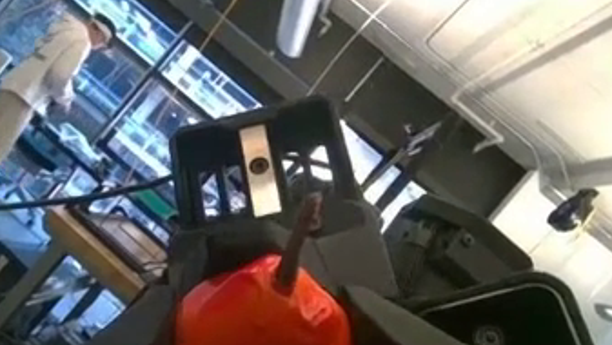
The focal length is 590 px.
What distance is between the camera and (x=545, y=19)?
340.2 cm

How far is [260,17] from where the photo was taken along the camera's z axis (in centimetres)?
448.0

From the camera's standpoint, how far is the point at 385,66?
4.612 metres

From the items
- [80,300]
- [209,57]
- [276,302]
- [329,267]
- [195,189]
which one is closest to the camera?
[276,302]

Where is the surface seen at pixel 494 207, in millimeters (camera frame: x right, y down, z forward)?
(1375, 274, 4636)

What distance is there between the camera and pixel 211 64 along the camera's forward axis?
442.3 cm

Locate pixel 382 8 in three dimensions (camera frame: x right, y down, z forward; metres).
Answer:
(0.502, -1.131, 4.284)

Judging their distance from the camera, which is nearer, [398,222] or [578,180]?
[398,222]

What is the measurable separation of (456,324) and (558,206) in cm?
458.2

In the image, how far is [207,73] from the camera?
14.461 feet

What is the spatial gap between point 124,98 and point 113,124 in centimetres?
21.1

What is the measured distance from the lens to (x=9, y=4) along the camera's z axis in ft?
14.186

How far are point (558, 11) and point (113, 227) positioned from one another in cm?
254.3

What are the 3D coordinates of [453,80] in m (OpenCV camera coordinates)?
(1.007, -0.637, 4.405)

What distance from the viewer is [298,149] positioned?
202mm

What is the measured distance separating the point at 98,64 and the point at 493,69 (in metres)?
2.761

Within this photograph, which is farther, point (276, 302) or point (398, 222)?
point (398, 222)

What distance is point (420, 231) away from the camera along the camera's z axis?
0.259 m

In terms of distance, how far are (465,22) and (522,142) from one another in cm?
103.0

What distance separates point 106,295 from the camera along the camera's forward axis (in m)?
2.784

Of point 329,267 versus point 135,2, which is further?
point 135,2

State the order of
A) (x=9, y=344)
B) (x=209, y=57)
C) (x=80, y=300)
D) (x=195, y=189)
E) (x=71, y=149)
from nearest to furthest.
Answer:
(x=195, y=189) → (x=9, y=344) → (x=80, y=300) → (x=71, y=149) → (x=209, y=57)

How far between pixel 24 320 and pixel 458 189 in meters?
3.365
